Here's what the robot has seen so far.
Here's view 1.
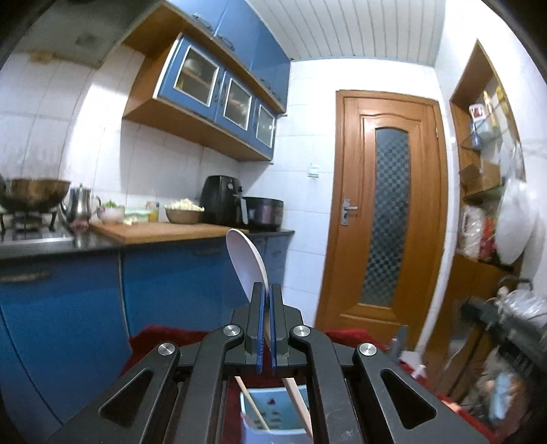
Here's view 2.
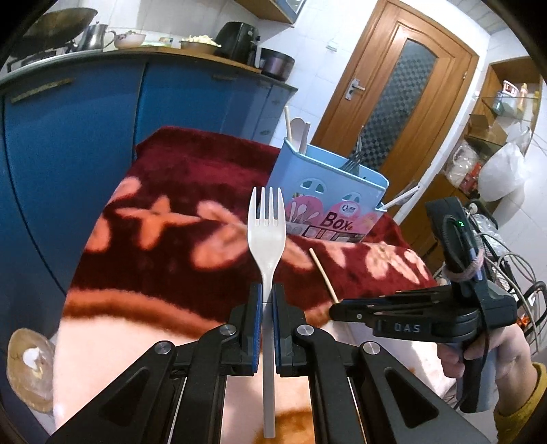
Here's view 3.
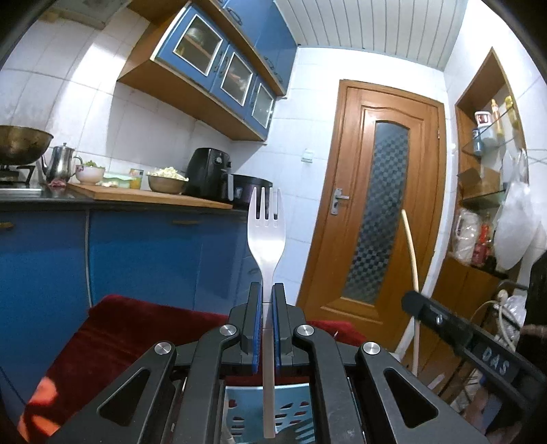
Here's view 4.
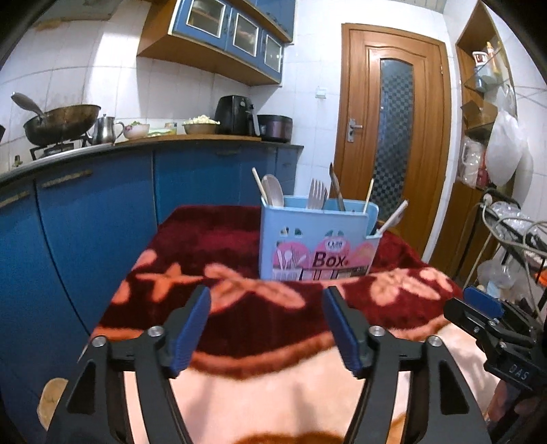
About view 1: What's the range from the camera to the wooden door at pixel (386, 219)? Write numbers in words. one thousand two hundred eighty-one millimetres
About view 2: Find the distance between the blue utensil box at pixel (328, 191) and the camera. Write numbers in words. two hundred forty-six millimetres
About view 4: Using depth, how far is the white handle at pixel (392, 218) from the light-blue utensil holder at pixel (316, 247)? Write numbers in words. one hundred thirty-five millimetres
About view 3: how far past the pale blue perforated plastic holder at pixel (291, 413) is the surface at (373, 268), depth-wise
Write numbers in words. one thousand one hundred forty-three millimetres
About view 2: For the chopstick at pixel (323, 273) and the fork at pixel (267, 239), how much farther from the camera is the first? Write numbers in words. one hundred three millimetres
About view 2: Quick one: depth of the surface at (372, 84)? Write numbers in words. one thousand fifty-eight millimetres
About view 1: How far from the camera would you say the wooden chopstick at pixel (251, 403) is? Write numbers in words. one hundred sixty-seven millimetres
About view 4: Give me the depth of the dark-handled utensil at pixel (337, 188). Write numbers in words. three hundred twelve millimetres
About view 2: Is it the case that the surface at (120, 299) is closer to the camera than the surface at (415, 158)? yes
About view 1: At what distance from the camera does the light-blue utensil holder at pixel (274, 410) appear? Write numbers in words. one hundred eighty-eight millimetres
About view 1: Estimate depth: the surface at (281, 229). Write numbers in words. one thousand five hundred eighty-nine millimetres
